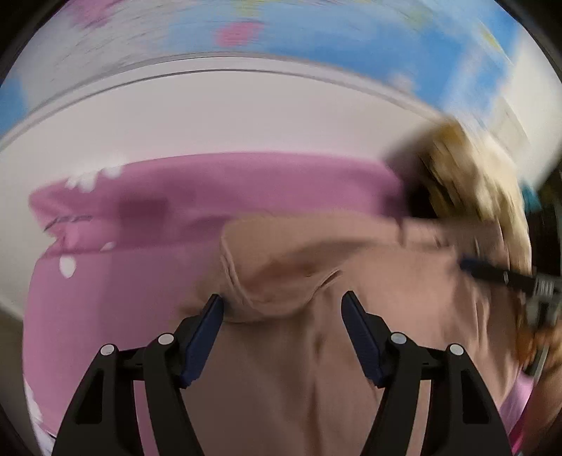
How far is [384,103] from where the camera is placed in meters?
0.20

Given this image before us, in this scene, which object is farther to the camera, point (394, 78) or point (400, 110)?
point (400, 110)

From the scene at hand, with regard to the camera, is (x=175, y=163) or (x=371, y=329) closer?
(x=371, y=329)

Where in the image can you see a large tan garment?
(316, 368)

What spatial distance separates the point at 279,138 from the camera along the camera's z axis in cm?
22.4

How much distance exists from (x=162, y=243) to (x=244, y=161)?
12.8cm

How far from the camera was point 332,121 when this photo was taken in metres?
0.22

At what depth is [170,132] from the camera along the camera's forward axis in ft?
0.61

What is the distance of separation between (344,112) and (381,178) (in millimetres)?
118

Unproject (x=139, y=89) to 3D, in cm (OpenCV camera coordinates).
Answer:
(-14.0, -14.8, 13.6)

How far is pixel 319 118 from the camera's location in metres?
0.21

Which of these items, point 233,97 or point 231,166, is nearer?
point 233,97

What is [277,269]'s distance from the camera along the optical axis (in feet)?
0.47

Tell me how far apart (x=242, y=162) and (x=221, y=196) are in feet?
0.15

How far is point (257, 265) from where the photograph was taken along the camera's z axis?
5.50 inches

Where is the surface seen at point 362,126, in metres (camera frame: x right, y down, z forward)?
(0.101, -0.142, 0.227)

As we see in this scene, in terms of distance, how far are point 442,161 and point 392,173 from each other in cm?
8.3

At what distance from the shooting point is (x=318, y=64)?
0.16 m

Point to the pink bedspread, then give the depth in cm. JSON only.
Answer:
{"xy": [123, 281], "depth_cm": 16.5}
